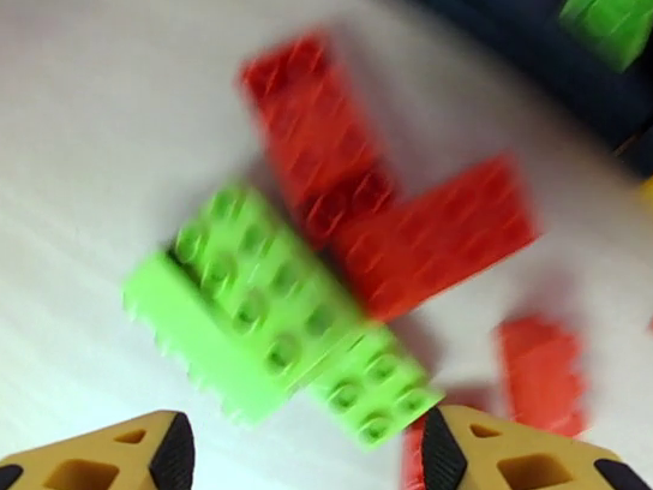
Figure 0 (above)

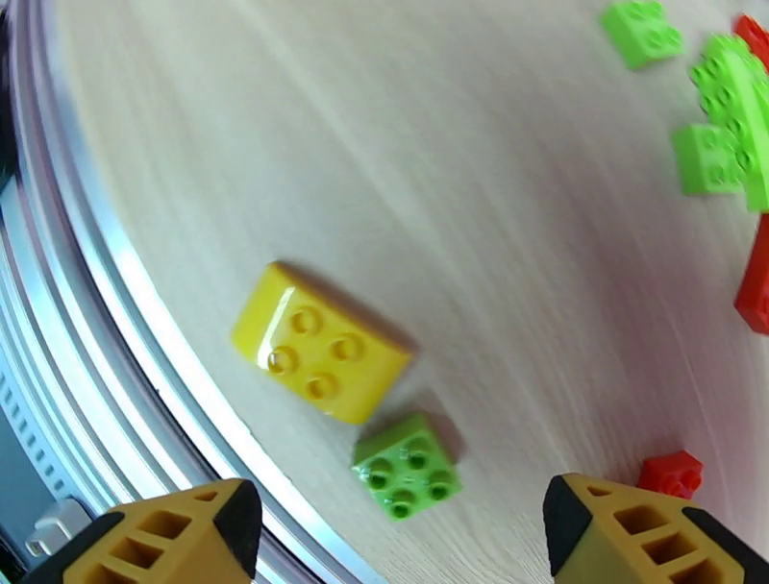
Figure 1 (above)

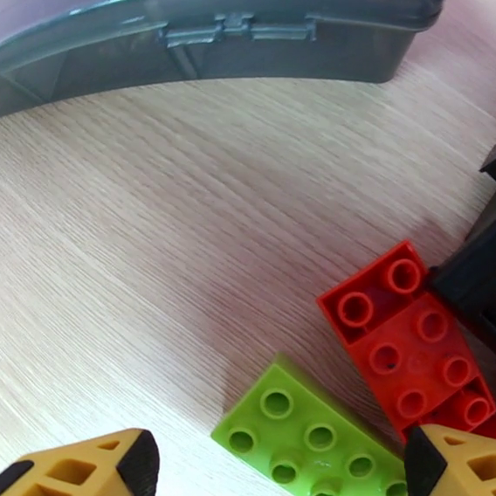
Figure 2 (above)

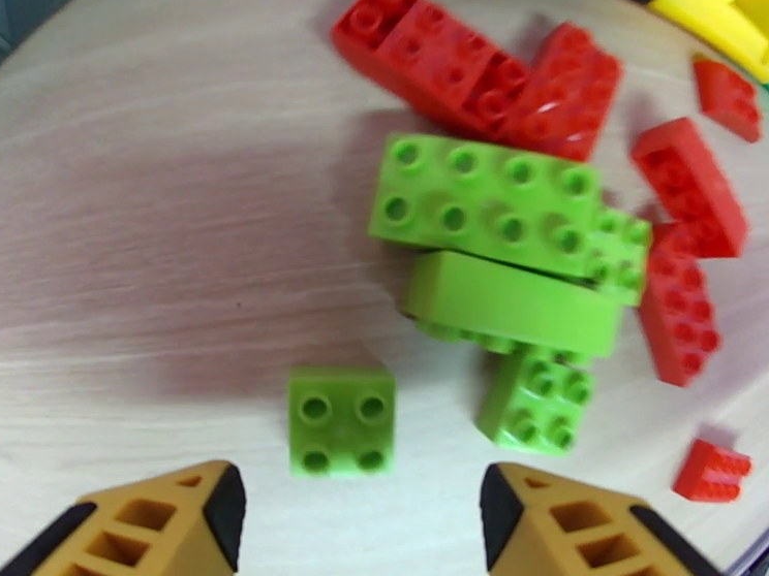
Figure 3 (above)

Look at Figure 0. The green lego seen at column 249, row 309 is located 62 millimetres from the end effector's fingertips.
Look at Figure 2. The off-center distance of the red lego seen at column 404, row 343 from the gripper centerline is 34 millimetres to the right.
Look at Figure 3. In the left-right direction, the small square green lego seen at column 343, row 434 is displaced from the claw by 6 millimetres to the left.
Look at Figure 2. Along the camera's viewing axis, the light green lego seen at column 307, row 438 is 96 millimetres out.
